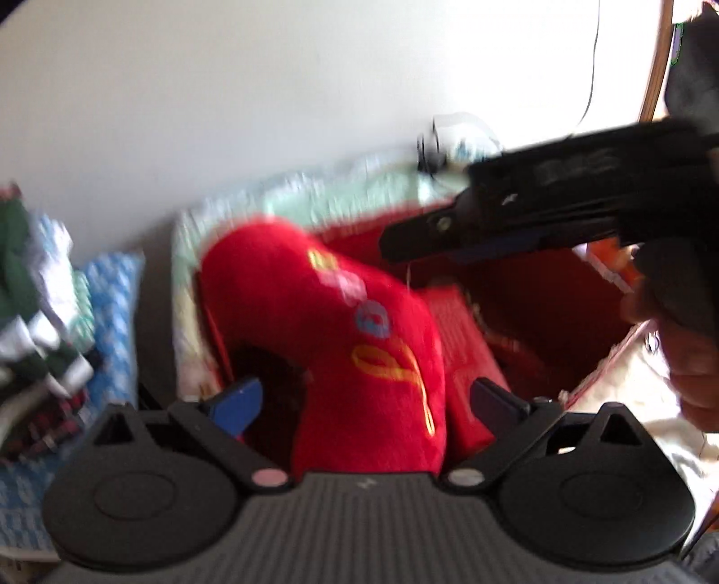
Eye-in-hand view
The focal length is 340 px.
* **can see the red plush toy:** True
